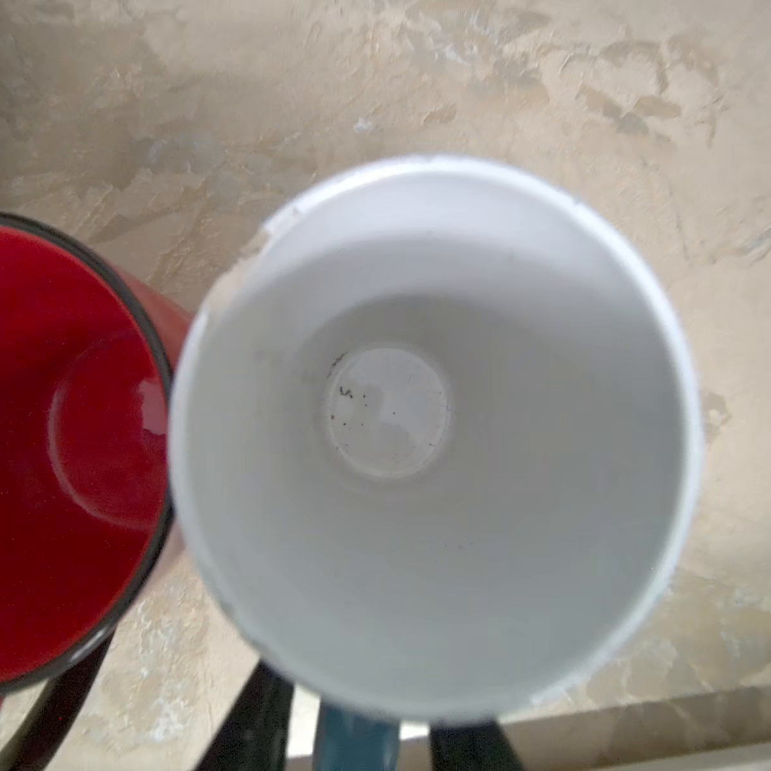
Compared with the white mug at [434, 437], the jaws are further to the left in the image.
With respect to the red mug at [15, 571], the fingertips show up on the right side of the frame.
